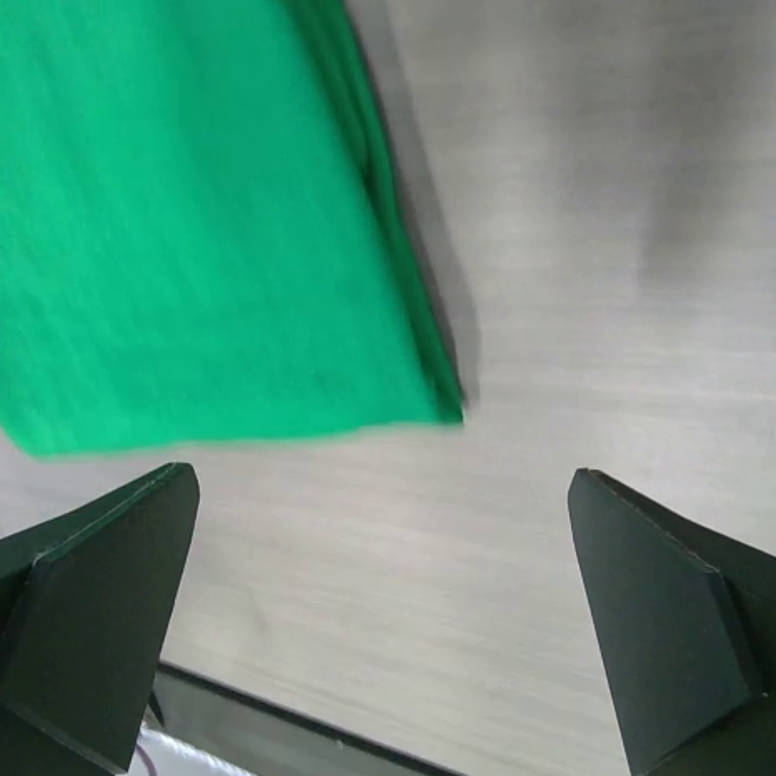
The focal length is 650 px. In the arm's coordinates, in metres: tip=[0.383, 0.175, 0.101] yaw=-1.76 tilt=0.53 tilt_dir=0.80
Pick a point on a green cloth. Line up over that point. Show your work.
Green cloth: pixel (130, 198)
Going straight down, the gripper lands at: (497, 324)
Error right in the picture ~ -0.124 m
Error up in the picture ~ 0.030 m
Picture right, in the arm's axes = (cos(yaw), sin(yaw)) = (cos(-1.76), sin(-1.76)) = (-0.188, -0.982)
Picture up, in the arm's axes = (-sin(yaw), cos(yaw)) = (0.982, -0.188)
Move = error right * picture right + error up * picture up = -0.124 * (-0.188, -0.982) + 0.030 * (0.982, -0.188) = (0.053, 0.116) m
Goal = tip + move = (0.383, 0.175) + (0.053, 0.116) = (0.436, 0.291) m
Distance to move = sqrt(0.053**2 + 0.116**2) = 0.128 m
Already lined up (within 0.02 m)? 0.128 >= 0.02, so no
